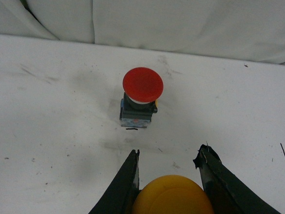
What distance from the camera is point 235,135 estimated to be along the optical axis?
25.8 centimetres

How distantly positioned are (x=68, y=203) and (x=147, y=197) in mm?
149

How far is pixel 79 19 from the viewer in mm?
239

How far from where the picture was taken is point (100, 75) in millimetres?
266

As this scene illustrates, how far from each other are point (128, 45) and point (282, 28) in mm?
208

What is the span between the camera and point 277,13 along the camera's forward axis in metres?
0.227

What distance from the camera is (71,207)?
0.188 m

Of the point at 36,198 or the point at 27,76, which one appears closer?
the point at 36,198

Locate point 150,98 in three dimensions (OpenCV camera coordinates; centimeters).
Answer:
(0.8, -0.7, 17.6)

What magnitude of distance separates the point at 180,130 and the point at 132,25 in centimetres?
14.7

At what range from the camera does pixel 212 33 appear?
0.853 ft

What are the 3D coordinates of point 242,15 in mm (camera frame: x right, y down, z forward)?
(119, -110, 229)

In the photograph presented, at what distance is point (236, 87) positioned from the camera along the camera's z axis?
0.298m

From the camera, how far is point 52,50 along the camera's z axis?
27.2 cm

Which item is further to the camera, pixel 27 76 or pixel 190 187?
pixel 27 76

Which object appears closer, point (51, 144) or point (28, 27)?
point (51, 144)

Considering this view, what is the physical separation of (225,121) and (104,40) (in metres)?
0.205

